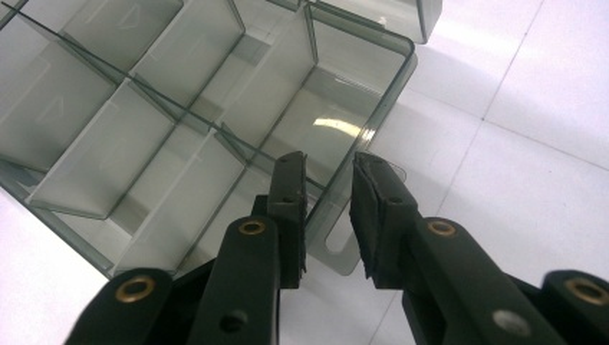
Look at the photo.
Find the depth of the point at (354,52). 16.3 centimetres.
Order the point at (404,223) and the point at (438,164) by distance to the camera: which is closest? The point at (404,223).
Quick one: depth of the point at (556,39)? 15.2 centimetres.
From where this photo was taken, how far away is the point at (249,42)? 17.5 centimetres.
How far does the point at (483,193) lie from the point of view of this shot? 13.6 centimetres.
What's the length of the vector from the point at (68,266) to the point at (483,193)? 20.0 centimetres.
